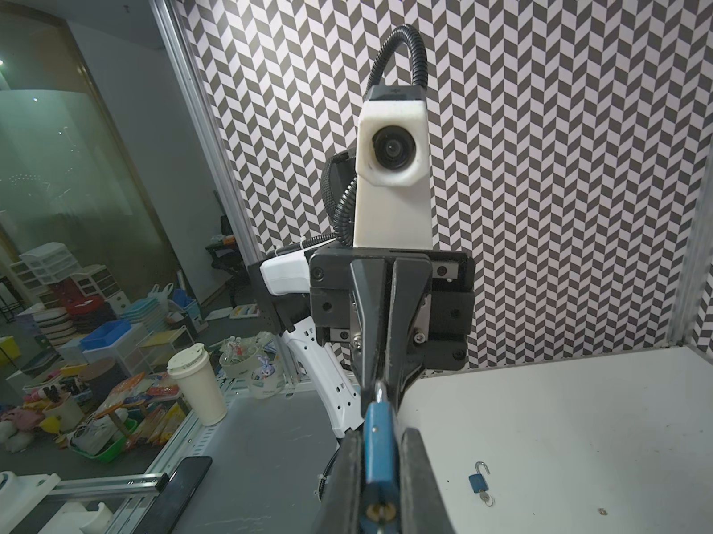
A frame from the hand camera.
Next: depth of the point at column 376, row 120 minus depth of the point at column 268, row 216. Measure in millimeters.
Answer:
-573 mm
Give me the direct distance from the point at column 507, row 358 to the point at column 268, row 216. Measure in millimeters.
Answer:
692 mm
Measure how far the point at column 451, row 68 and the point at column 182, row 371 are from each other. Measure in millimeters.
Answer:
822 mm
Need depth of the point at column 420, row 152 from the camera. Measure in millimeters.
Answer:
136 mm
